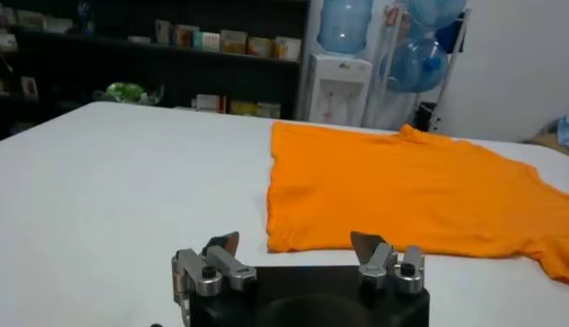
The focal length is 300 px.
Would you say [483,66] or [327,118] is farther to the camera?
[483,66]

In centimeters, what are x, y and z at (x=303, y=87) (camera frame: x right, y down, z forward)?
(11.1, -45.5, 180.2)

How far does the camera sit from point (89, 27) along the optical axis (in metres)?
1.598

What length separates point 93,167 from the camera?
0.450 metres

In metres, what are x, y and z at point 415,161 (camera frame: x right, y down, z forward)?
(0.263, -0.005, 0.601)

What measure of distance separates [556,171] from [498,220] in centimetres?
36.3

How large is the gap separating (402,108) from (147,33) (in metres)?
1.683

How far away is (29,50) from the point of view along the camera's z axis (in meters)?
1.462

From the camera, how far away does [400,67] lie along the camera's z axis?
5.165 feet

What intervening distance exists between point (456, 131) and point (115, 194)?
2.236 m

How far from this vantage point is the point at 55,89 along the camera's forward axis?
1740 mm

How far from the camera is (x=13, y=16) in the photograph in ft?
5.451

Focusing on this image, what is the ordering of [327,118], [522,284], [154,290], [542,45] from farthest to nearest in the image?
[542,45]
[327,118]
[522,284]
[154,290]

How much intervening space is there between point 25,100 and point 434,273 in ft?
7.114

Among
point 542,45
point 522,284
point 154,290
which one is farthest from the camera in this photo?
point 542,45

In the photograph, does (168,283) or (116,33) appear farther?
(116,33)

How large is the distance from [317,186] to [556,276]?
0.296 m

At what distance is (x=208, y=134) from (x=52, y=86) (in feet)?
5.541

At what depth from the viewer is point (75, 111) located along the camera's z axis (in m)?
0.660

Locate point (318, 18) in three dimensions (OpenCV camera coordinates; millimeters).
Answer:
(200, -846, 1759)

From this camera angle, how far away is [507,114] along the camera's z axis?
2.051 metres

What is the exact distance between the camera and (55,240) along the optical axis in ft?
1.001

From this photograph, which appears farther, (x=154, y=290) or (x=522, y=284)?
(x=522, y=284)
